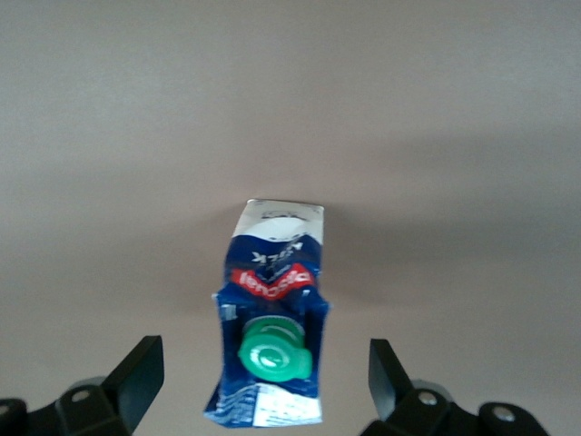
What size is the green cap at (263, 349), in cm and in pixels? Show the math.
Real size: about 3.1 cm
Opposite edges: (240, 349), (306, 349)
Size in the image = 306 - 240 = 66 px
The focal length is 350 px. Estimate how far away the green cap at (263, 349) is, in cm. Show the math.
Distance from the camera = focal length * real size / size in the image = 350 * 3.1 / 66 = 16.4 cm
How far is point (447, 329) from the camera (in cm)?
36.9
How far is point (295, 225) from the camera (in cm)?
25.2
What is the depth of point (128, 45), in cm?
30.6
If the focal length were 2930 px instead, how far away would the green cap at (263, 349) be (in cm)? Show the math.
Distance from the camera = focal length * real size / size in the image = 2930 * 3.1 / 66 = 137.6 cm
